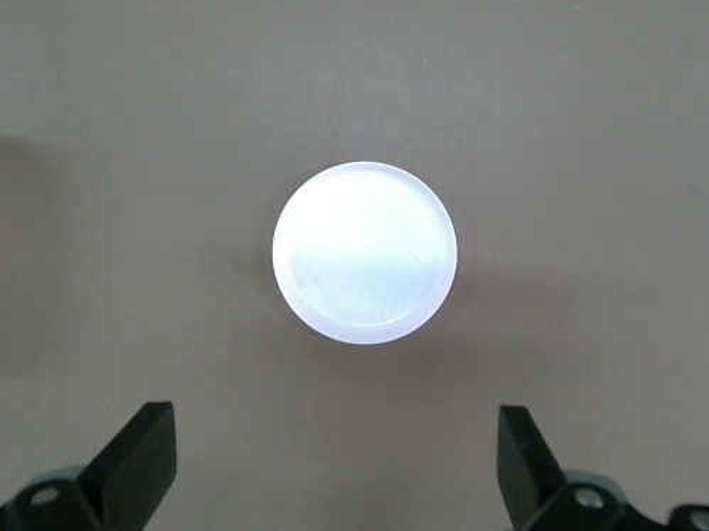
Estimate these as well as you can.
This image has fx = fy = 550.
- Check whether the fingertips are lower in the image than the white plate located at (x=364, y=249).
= yes
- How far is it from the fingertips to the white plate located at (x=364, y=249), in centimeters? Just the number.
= 40.6
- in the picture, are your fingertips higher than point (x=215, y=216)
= no
